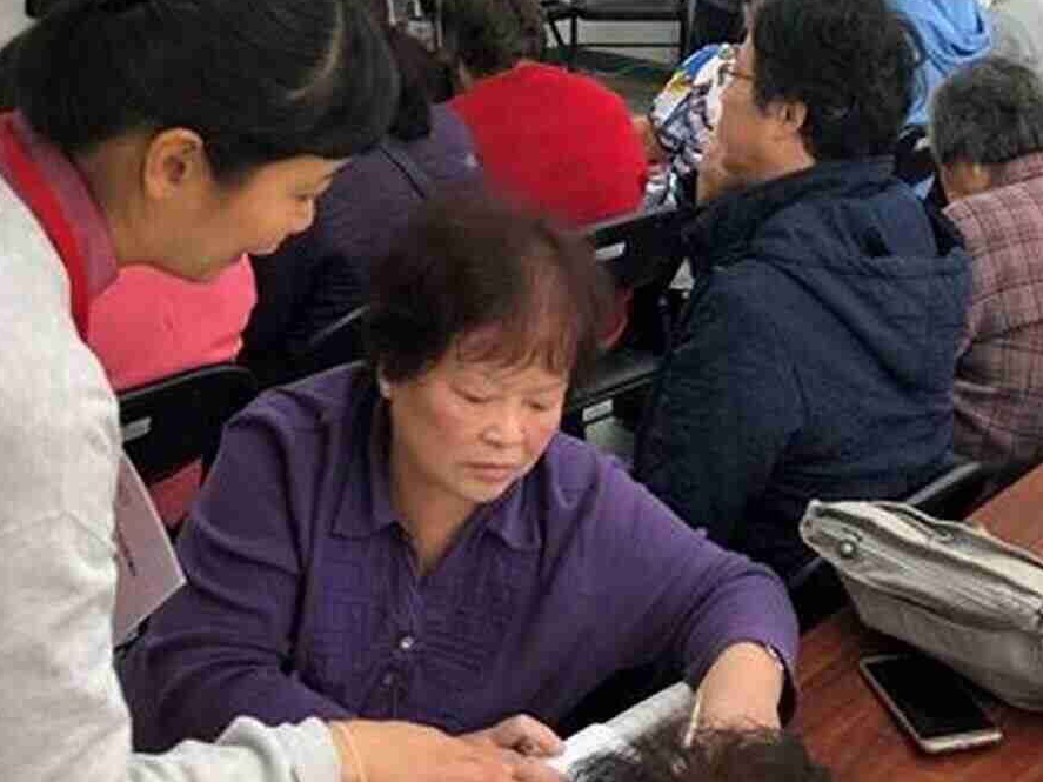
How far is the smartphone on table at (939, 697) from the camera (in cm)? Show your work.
Endpoints: (860, 662), (999, 740)
Actual span: about 13.6 cm
Span in the image = sqrt((999 - 860)^2 + (740 - 662)^2) = 159 px
Focal length: about 1650 px
Depth = focal length * actual span / span in the image = 1650 * 13.6 / 159 = 141.1 cm
